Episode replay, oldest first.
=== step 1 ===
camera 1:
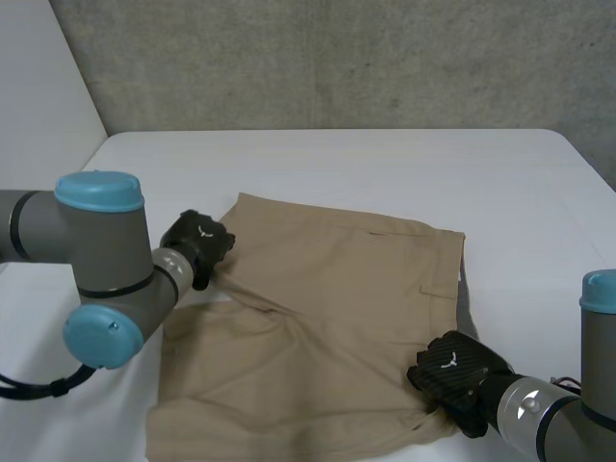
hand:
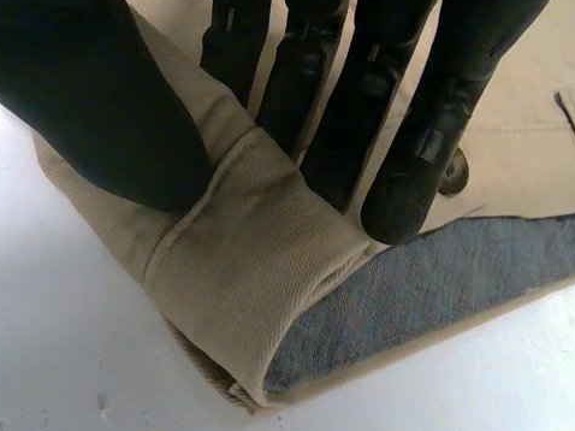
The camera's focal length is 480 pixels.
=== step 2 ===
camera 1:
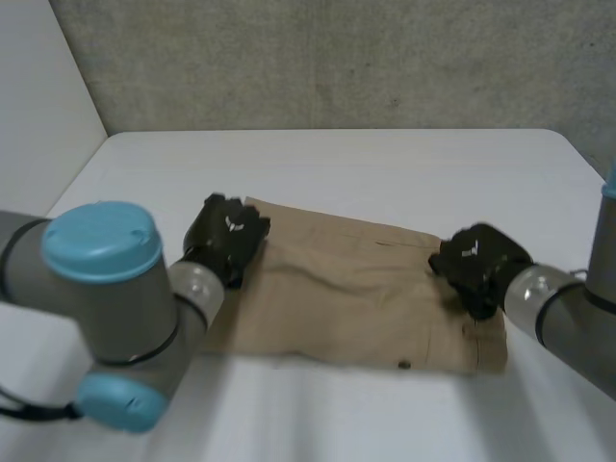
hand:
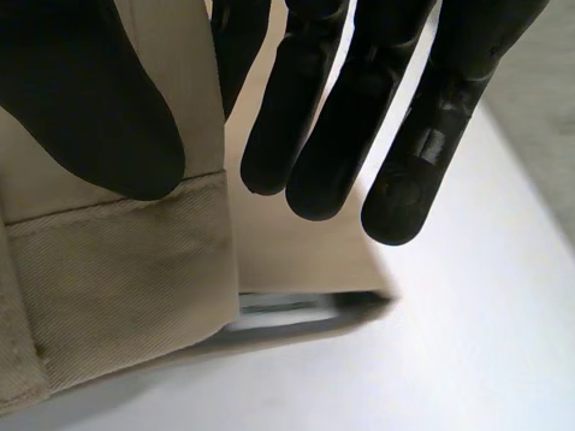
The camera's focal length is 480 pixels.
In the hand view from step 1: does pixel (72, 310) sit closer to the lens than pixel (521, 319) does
Yes.
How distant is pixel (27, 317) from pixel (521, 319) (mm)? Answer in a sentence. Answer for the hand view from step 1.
The actual distance between pixel (521, 319) and pixel (27, 317) is close to 162 mm.
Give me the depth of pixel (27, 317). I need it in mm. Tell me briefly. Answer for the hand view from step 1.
The picture puts pixel (27, 317) at a depth of 108 mm.
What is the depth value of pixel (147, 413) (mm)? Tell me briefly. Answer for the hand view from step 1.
Looking through the camera, pixel (147, 413) is about 110 mm away.
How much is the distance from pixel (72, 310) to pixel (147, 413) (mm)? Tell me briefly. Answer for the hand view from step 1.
The distance of pixel (72, 310) from pixel (147, 413) is about 31 mm.
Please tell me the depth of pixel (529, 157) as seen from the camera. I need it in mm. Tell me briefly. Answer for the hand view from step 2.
Pixel (529, 157) lies at roughly 647 mm from the camera.
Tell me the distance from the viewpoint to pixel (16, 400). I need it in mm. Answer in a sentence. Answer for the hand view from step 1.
The estimated depth of pixel (16, 400) from the camera is 100 mm.
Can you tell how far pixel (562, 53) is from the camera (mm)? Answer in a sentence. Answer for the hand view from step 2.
From the look of it, pixel (562, 53) is 606 mm from the camera.
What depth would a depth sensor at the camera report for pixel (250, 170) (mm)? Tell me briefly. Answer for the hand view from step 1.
The picture puts pixel (250, 170) at a depth of 113 mm.
